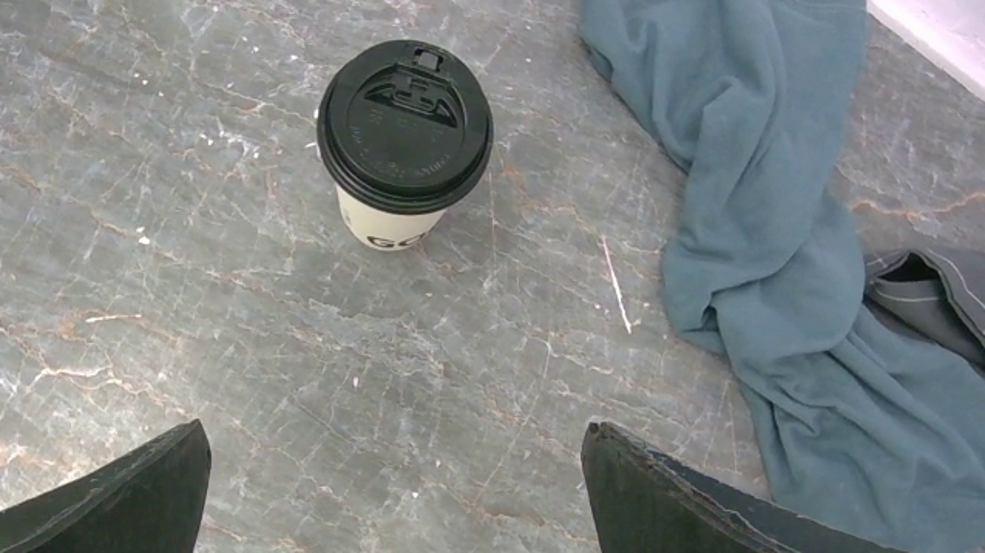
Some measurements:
Measured across, the cup comes to 90 mm.
As the crow flies, the cup located at <406, 132> to the teal cloth located at <729, 65> is 243 mm.
Looking at the cup and the teal cloth, what sits nearer the lens is the cup.
